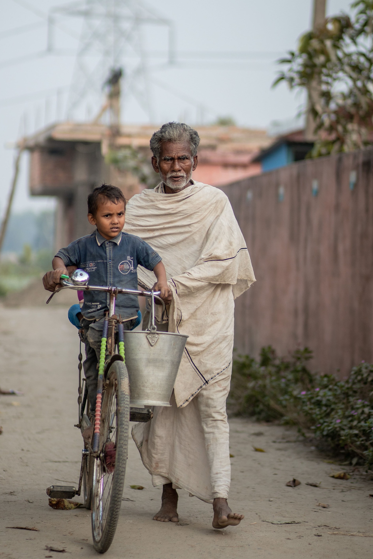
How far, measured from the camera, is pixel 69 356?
12548mm

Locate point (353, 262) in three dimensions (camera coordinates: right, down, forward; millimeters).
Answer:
(1460, -148, 7434)

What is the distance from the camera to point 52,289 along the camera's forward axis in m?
3.96

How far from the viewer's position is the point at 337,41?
976cm

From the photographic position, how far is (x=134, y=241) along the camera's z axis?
4.31 metres

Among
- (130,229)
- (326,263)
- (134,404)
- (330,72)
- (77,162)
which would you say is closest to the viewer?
(134,404)

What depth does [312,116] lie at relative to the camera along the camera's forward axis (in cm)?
1059

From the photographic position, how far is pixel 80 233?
2850 centimetres

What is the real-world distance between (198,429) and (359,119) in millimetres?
6483

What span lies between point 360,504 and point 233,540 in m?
1.16

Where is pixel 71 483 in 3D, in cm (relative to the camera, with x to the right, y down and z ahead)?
(-71, 126, 528)

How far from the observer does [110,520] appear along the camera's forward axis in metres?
3.70

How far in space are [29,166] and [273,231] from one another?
2458 cm

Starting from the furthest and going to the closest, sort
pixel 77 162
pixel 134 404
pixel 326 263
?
pixel 77 162
pixel 326 263
pixel 134 404

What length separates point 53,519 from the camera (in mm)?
4498

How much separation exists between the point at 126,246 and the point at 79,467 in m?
2.11

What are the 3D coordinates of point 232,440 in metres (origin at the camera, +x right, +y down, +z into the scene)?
(0.37, 1.32, 7.02)

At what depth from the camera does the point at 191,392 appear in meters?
4.43

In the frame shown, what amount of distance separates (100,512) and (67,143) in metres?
25.9

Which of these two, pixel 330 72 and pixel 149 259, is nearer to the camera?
pixel 149 259

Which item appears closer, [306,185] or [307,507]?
[307,507]

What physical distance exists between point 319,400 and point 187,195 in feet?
9.30
